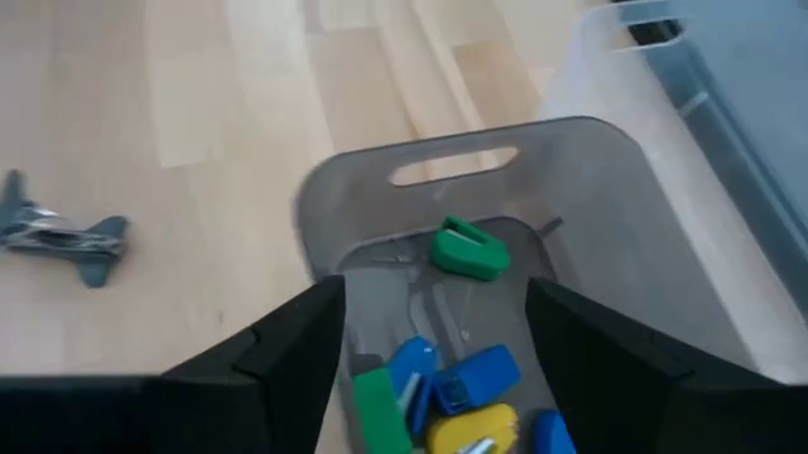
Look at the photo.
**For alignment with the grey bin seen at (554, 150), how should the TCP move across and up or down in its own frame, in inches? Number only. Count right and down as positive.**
[+2.2, -1.0]

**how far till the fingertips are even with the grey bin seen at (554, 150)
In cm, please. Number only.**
8.5

